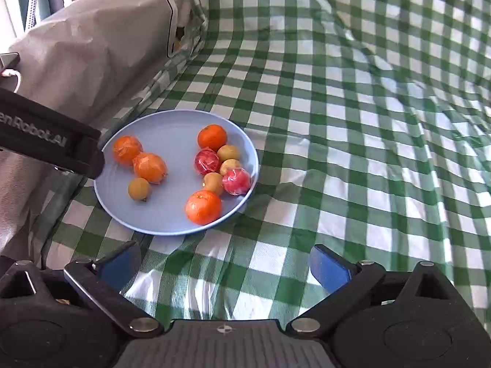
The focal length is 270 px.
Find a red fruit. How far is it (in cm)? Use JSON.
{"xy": [237, 179], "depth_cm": 28.7}
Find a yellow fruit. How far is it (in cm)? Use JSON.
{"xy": [227, 152], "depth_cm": 33.1}
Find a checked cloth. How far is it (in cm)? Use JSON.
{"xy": [365, 62], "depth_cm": 45.8}
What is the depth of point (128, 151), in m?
0.315
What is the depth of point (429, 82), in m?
0.453
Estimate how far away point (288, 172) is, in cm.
34.0
